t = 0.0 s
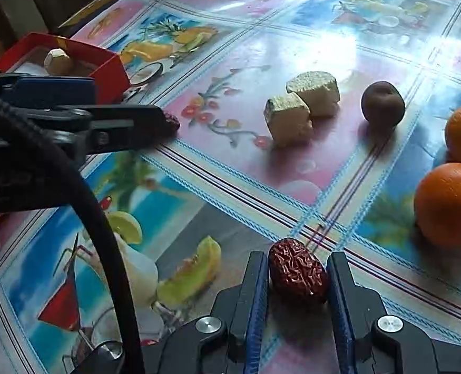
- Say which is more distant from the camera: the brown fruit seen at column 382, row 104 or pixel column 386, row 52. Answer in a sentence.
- The farther one is pixel column 386, row 52.
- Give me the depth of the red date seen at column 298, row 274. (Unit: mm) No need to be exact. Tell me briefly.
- Approximately 109 mm.
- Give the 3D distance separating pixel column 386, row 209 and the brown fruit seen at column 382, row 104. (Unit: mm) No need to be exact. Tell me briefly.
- About 54 mm.
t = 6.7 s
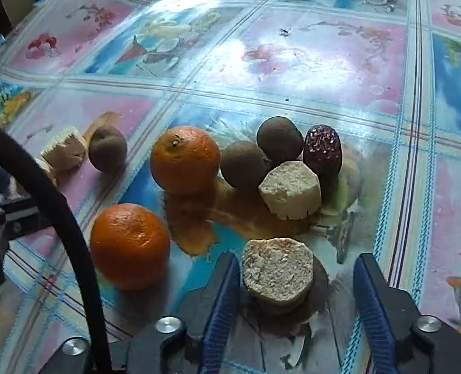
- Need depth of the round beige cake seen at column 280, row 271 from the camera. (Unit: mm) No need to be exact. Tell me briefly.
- Looks like 114 mm.
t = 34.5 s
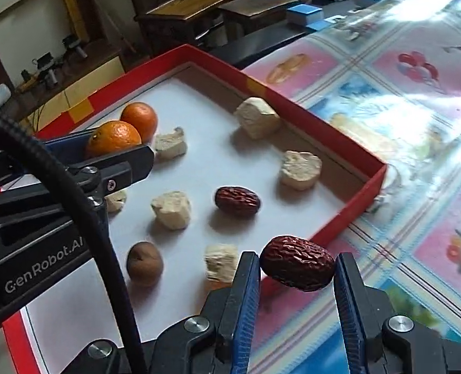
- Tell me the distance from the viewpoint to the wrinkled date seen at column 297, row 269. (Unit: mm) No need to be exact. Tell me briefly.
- Depth: 114 mm.
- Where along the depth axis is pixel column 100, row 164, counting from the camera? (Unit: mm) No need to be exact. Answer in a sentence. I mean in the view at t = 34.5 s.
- It's roughly 143 mm from the lens.
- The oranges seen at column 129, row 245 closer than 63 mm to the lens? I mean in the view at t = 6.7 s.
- nope
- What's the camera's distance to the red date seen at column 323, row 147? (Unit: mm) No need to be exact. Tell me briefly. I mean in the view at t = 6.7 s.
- Maybe 140 mm.
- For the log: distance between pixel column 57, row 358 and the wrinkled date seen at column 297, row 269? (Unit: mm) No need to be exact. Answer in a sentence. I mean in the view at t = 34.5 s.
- It comes to 176 mm.
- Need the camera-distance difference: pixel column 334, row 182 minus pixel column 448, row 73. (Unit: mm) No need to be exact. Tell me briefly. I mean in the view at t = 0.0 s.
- Estimated -25 mm.
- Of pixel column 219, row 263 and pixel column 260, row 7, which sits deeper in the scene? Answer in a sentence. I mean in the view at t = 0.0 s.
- Pixel column 260, row 7 sits farther back.
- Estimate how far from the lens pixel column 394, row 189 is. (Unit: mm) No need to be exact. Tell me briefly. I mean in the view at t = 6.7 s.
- Approximately 137 mm.
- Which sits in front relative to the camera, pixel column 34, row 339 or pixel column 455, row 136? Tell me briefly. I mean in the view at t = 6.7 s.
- pixel column 34, row 339
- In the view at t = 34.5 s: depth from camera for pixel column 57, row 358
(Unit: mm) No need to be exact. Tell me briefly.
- About 172 mm.
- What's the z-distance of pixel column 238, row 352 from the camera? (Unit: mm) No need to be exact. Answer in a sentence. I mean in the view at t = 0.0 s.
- The depth is 71 mm.
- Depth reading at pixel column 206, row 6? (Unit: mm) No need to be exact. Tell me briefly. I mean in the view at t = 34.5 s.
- Depth: 1293 mm.
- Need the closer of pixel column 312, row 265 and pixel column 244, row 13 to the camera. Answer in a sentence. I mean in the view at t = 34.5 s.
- The nearer one is pixel column 312, row 265.
